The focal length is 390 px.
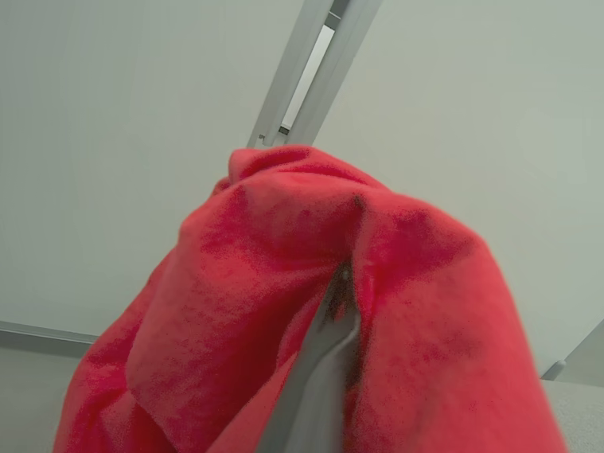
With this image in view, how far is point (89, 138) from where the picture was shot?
541 mm

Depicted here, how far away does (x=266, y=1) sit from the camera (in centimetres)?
49.1

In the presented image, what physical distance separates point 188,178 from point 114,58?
172 mm

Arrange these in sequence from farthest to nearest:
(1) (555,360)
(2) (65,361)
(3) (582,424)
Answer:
1. (1) (555,360)
2. (2) (65,361)
3. (3) (582,424)

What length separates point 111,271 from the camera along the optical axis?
646 millimetres

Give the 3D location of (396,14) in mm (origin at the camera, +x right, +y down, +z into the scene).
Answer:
(127, -284, 516)

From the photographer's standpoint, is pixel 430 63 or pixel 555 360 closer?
pixel 430 63

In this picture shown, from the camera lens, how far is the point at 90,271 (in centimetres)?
64.0

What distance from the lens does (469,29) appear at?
535 mm

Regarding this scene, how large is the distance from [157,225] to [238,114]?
210mm

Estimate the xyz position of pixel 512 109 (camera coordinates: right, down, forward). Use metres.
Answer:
(0.348, -0.195, 0.610)

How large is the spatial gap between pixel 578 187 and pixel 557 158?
10.4 centimetres

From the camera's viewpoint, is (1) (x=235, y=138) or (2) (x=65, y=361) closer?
(1) (x=235, y=138)

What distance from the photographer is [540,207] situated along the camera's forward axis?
726mm

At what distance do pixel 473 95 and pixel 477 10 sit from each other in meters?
0.119

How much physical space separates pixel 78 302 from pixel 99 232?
14.0 cm

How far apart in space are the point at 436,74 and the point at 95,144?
482 millimetres

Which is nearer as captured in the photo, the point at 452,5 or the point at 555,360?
the point at 452,5

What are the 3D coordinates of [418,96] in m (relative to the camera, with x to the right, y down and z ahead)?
(0.177, -0.196, 0.577)

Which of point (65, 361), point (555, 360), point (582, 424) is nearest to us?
point (582, 424)

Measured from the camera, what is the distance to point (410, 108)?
585 millimetres

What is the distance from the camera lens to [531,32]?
54.9cm

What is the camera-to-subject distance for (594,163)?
693mm
